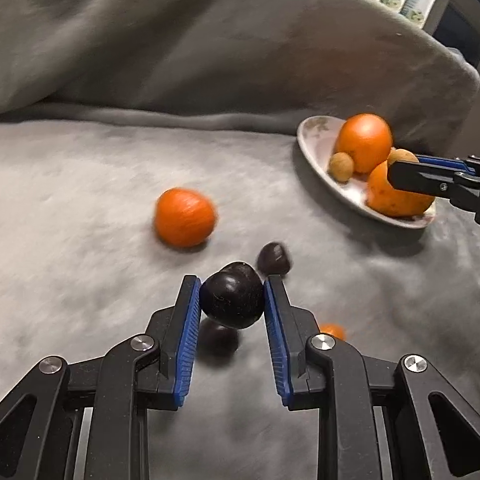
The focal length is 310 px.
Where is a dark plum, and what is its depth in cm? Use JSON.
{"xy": [233, 296], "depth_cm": 11.0}
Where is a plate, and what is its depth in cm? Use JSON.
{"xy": [314, 133], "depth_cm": 32.7}
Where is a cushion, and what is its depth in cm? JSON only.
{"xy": [13, 248], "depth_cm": 15.5}
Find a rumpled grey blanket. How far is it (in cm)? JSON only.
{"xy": [118, 24], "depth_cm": 20.6}
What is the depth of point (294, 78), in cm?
31.0
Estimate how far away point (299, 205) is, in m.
0.27
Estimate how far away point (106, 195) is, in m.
0.21
